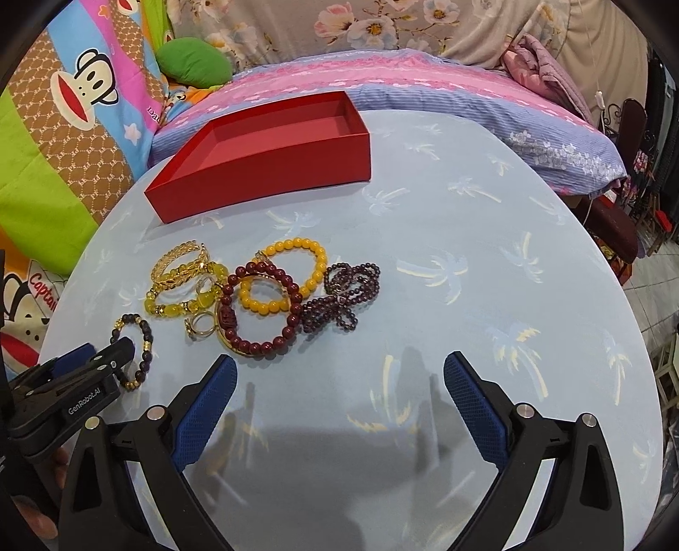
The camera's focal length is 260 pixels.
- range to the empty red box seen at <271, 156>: 0.210 m.
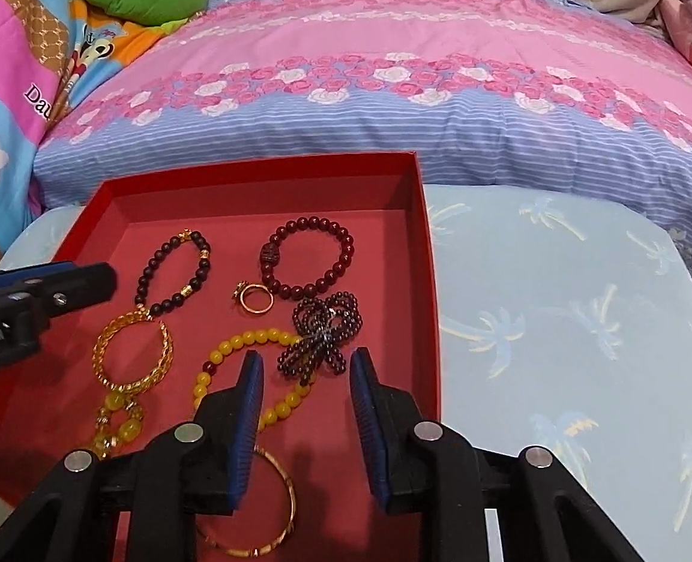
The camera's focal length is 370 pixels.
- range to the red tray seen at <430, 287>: 0.159 m.
